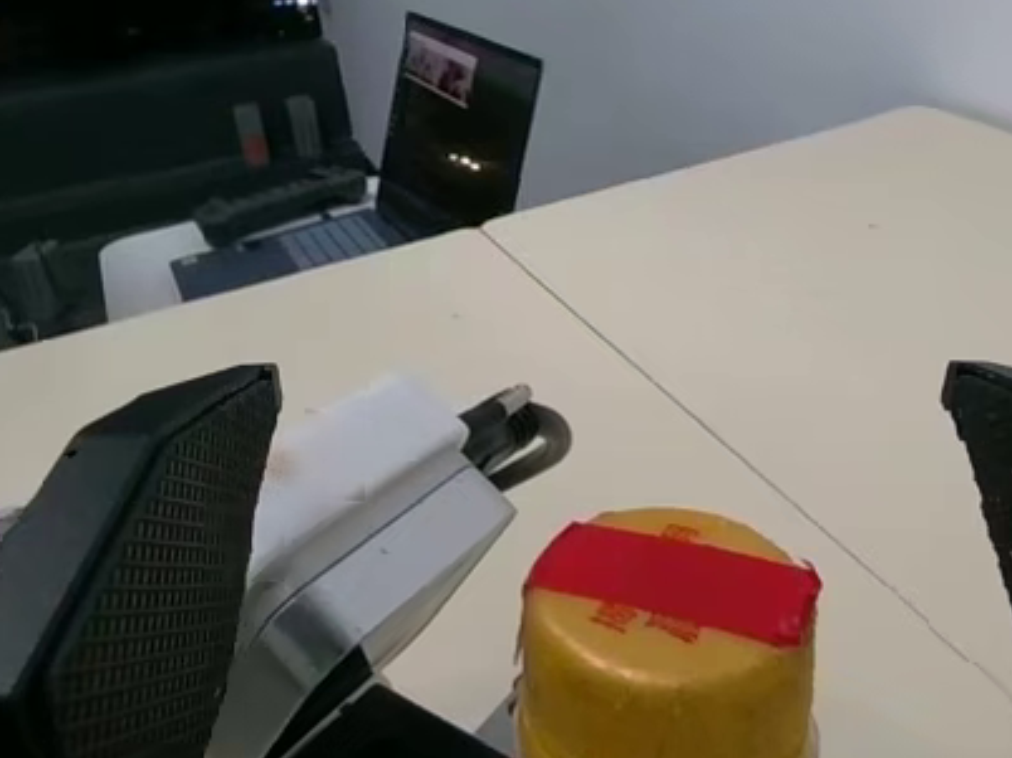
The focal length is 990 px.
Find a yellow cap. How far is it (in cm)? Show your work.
Position in the image: (663, 729)
Edges: (520, 709), (810, 741)
Size in the image = sqrt((810 - 520)**2 + (741 - 709)**2) = 292 px
Actual size ~ 2.9 cm
Depth = focal length * actual size / size in the image = 990 * 2.9 / 292 = 9.8 cm
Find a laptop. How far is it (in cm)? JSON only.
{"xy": [466, 91], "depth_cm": 93.8}
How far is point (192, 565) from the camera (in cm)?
7.8
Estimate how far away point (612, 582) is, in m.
0.10
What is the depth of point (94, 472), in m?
0.07
